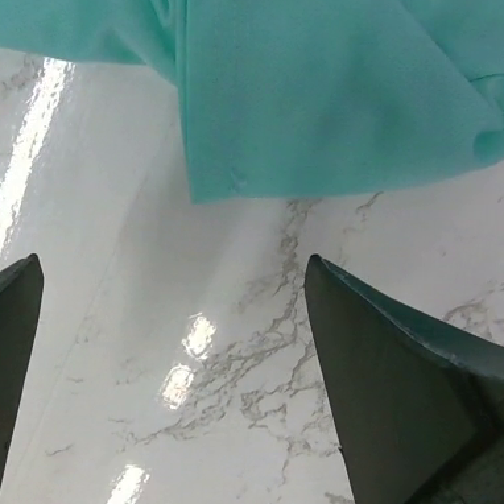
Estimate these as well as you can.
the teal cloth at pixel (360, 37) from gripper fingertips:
11.2 cm
